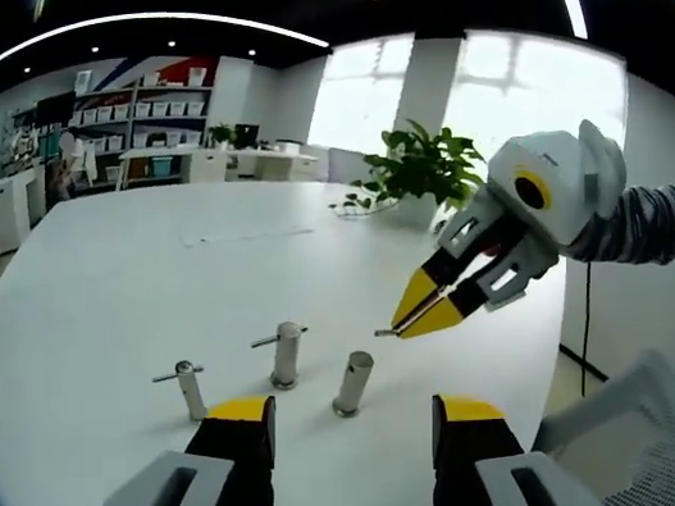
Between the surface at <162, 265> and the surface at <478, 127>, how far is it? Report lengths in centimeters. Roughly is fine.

283 cm

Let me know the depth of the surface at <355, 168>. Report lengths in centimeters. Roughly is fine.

177 cm

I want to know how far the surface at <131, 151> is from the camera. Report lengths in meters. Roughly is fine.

2.45 m

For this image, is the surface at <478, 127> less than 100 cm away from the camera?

no

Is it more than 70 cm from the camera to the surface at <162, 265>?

no

